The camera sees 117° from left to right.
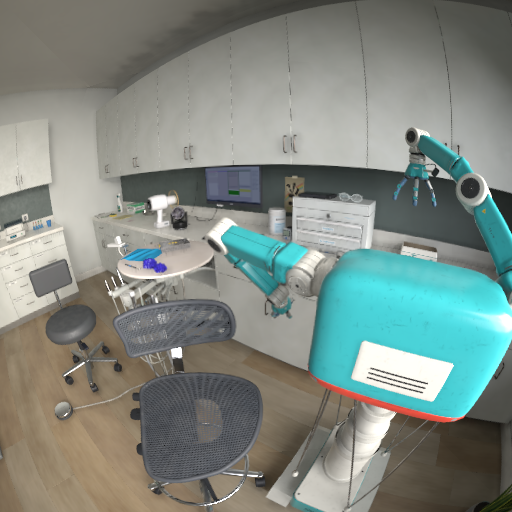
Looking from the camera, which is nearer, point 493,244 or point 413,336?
point 413,336

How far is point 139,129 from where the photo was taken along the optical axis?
2.063 meters

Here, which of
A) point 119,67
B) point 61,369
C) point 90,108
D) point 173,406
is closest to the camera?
point 173,406

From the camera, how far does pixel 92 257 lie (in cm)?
307.4

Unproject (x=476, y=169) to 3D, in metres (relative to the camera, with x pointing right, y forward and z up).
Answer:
(1.020, 0.786, 0.400)

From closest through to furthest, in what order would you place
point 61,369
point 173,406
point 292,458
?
point 173,406
point 292,458
point 61,369

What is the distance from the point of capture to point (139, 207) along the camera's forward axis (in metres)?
2.845

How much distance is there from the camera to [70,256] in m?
2.777

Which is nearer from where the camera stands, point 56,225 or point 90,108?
point 56,225

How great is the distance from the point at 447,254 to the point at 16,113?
445.2cm

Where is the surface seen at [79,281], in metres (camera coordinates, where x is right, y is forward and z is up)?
(-2.511, 2.927, -0.363)

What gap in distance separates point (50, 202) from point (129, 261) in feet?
7.641

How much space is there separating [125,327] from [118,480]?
0.927 meters

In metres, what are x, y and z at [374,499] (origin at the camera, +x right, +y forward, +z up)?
(0.565, 0.683, -1.161)

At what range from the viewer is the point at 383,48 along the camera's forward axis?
0.818 meters

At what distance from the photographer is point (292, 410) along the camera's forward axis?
4.250 ft

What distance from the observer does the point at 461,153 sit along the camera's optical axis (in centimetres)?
80.8

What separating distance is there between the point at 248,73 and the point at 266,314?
153.3 cm

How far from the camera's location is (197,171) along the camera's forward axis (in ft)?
7.397

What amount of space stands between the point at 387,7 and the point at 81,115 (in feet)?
11.608

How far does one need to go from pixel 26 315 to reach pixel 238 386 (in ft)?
9.113

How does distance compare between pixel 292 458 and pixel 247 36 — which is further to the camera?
pixel 247 36

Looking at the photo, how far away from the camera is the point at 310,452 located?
916 mm
